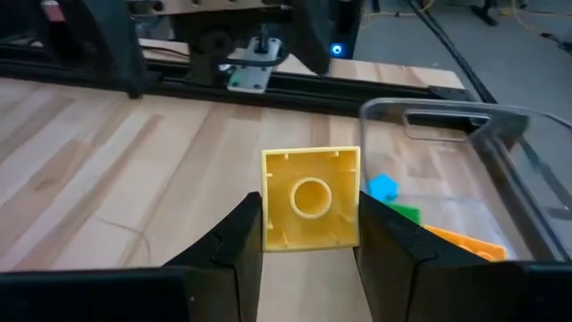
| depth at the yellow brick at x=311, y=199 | 9.2 centimetres |
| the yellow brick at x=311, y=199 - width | 3.0 centimetres |
